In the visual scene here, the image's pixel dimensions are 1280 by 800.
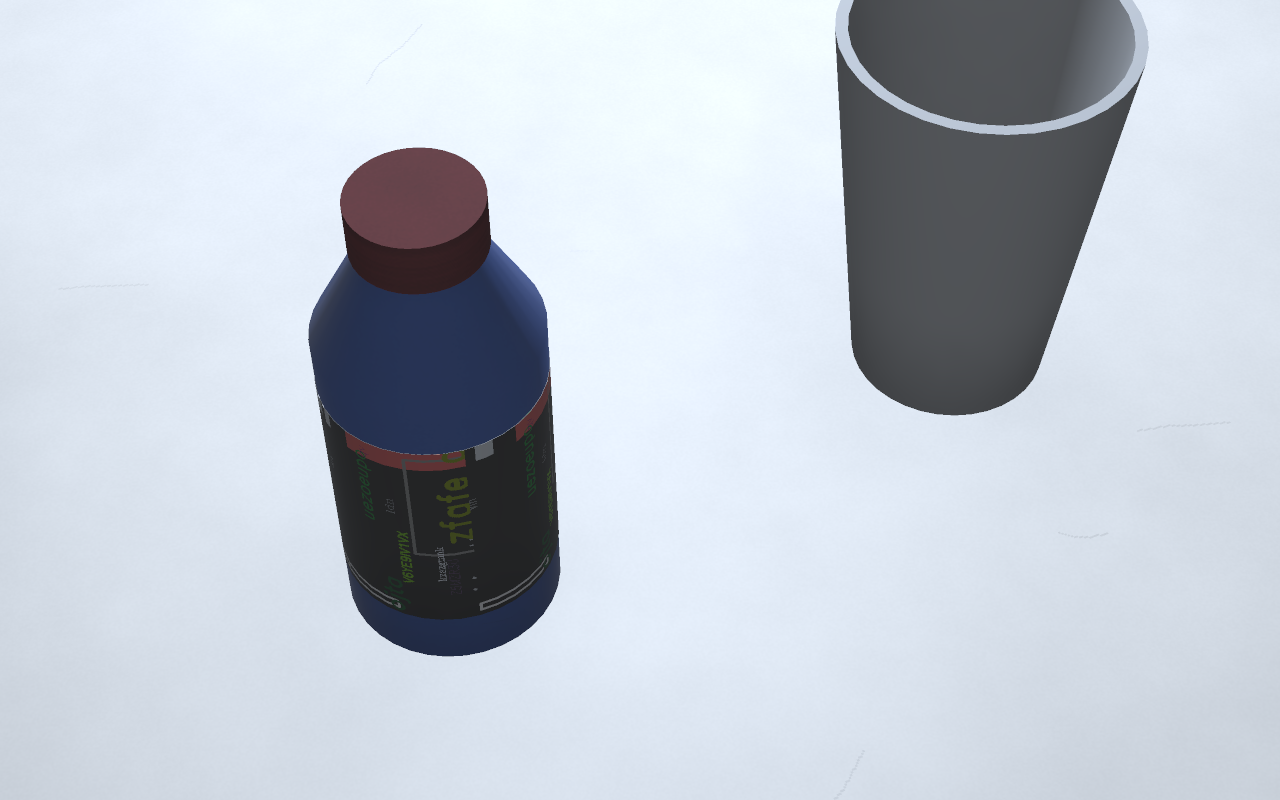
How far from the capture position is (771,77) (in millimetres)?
669

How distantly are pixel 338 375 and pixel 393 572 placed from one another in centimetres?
6.0

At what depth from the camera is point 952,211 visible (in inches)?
20.31

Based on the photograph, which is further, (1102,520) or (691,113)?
(691,113)

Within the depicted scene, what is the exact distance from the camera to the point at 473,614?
51.9cm

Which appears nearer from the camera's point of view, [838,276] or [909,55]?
[909,55]

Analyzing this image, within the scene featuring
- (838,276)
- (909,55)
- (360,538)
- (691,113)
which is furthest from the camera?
(691,113)

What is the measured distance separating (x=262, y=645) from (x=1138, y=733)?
0.207 meters

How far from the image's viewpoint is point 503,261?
0.472 m

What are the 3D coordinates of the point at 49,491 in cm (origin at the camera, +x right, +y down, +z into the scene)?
(-14.9, 2.3, 56.5)

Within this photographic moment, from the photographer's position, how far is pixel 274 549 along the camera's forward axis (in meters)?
0.552

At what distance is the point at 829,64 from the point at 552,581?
214 millimetres

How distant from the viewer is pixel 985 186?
0.507m

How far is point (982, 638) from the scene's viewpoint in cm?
53.3

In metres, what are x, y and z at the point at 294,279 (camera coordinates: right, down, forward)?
(-0.095, -0.033, 0.614)

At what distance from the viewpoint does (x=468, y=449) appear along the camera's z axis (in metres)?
0.476

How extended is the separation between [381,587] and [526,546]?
0.036 meters
